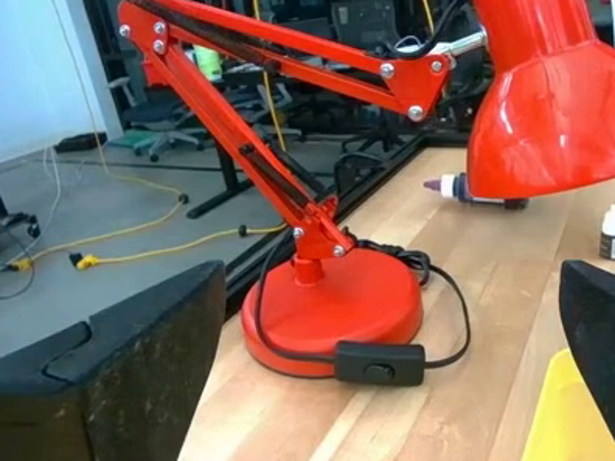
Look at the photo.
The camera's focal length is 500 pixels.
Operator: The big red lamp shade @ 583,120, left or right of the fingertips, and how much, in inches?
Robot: right: 3.9
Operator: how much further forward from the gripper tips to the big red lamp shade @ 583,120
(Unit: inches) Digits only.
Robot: 5.6
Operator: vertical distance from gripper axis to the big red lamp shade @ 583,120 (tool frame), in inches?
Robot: up: 0.3
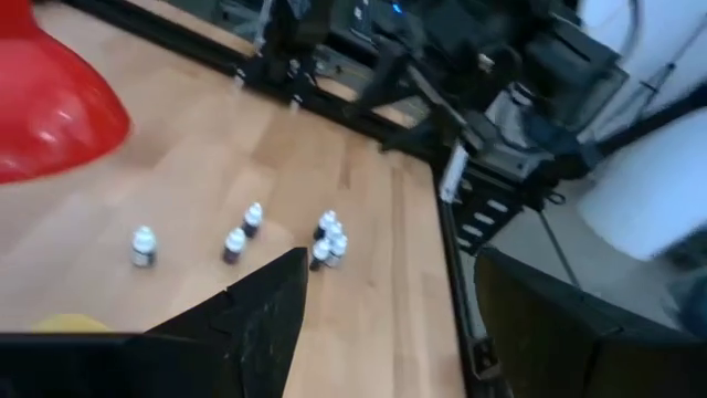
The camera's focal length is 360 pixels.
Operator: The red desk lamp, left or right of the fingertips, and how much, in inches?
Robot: left: 7.0
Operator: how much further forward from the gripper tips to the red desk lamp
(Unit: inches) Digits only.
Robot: 4.2
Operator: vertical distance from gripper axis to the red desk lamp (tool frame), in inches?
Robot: up: 1.2
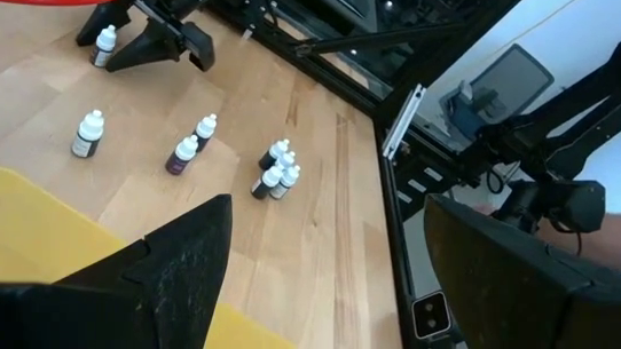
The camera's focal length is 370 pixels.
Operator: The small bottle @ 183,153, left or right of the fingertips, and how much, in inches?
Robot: left: 4.1
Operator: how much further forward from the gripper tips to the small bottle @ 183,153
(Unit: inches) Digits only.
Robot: 9.0
